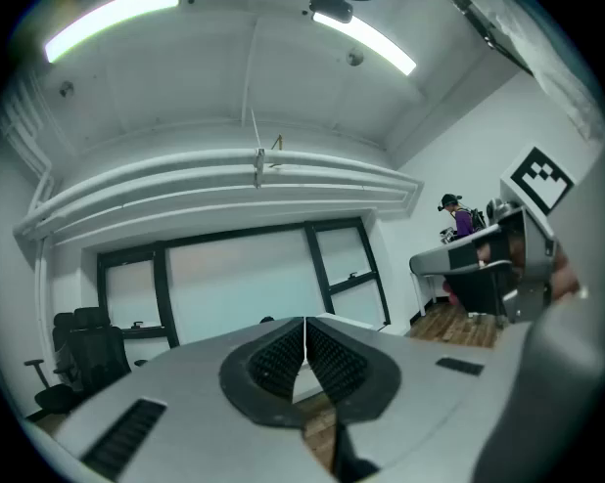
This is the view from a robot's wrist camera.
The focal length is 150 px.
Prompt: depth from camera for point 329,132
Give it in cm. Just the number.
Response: 210.7

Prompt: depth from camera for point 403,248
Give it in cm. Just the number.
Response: 204.5

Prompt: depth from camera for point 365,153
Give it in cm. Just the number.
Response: 230.0

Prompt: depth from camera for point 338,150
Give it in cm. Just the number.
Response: 202.9

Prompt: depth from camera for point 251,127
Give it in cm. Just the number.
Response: 159.3

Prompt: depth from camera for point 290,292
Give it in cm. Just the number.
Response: 158.0

